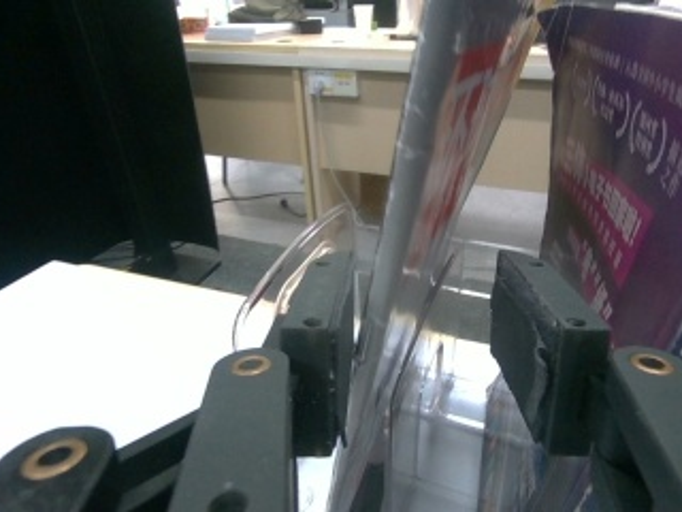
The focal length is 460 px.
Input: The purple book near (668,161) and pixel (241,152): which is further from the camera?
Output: Pixel (241,152) is farther.
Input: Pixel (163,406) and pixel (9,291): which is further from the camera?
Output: Pixel (9,291) is farther.
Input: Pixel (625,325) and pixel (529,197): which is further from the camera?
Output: Pixel (529,197) is farther.
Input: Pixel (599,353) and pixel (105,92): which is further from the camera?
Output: Pixel (105,92) is farther.
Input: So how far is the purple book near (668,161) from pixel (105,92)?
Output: Roughly 58.1 inches in a straight line.
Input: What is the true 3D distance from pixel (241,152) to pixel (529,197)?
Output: About 51.3 inches apart.
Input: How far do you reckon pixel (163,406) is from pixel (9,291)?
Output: That's roughly 10.5 inches.
